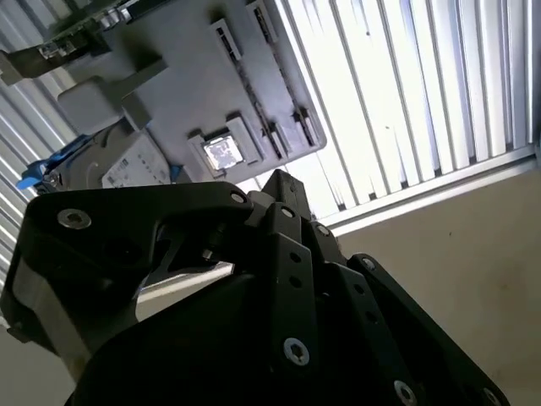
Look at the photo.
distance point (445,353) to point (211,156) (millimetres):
311
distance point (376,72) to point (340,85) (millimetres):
37
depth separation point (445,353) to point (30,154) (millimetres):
297
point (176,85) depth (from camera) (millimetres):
332
